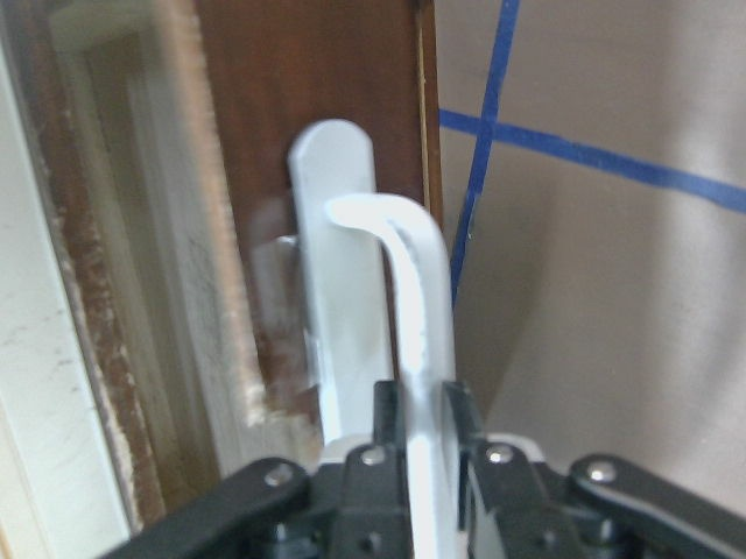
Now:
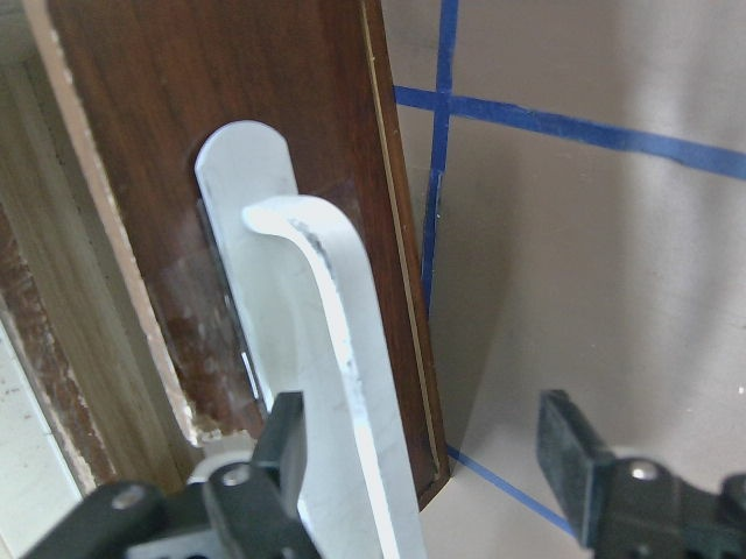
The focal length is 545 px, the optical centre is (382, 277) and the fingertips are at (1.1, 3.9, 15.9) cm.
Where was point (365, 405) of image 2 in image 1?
[430, 398]
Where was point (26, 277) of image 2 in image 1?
[96, 252]
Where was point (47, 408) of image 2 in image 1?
[97, 382]
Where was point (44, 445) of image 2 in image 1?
[87, 419]
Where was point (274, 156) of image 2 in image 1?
[360, 155]
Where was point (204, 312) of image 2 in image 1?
[284, 296]
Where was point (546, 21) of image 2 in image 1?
[597, 61]
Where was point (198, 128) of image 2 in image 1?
[297, 122]
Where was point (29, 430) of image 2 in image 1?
[76, 402]
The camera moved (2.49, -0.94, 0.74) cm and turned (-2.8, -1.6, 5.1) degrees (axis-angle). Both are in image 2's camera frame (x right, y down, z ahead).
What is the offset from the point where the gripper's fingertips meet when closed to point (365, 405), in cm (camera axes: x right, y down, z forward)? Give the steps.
Same point in image 1: (430, 398)
Lens distortion: small
Corrected for the turn = (430, 398) rotated by (2.8, 1.6, -5.1) degrees = (454, 365)
Shift in x = 454 - 365 = 89 px
Pixels from centre = 454 - 382 = 72 px
Depth = (focal length · move right - pixels from centre · move ahead) / shift = (545 · 2.49 - 72 · 0.74) / 89 = (1357.05 - 53.28) / 89 = 1303.77 / 89 = 14.6 cm
Right of the camera = (x - centre x) · depth / focal length = (365 - 382) · 14.6 / 545 = -0.5 cm
Down from the camera = (y - centre y) · depth / focal length = (405 - 277) · 14.6 / 545 = 3.4 cm
From the fingertips = (right, down, depth) - fingertips = (-0.5, 3.4, 14.6) - (1.1, 3.9, 15.9) = (-1.6, -0.5, -1.3) cm
Between the fingers? yes
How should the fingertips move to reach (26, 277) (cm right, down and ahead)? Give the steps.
Same point in image 1: (96, 252)
Lens distortion: small
Corrected for the turn = (96, 252) rotated by (2.8, 1.6, -5.1) degrees = (112, 250)
Shift in x = 112 - 26 = 86 px
Pixels from centre = 112 - 382 = -270 px
Depth = (focal length · move right - pixels from centre · move ahead) / shift = (545 · 2.49 - (-270) · 0.74) / 86 = (1357.05 - (-199.8)) / 86 = 1556.85 / 86 = 18.1 cm
Right of the camera = (x - centre x) · depth / focal length = (26 - 382) · 18.1 / 545 = -11.8 cm
Down from the camera = (y - centre y) · depth / focal length = (277 - 277) · 18.1 / 545 = 0.0 cm
From the fingertips = (right, down, depth) - fingertips = (-11.8, 0.0, 18.1) - (1.1, 3.9, 15.9) = (-12.9, -3.9, 2.2) cm
Between the fingers? no
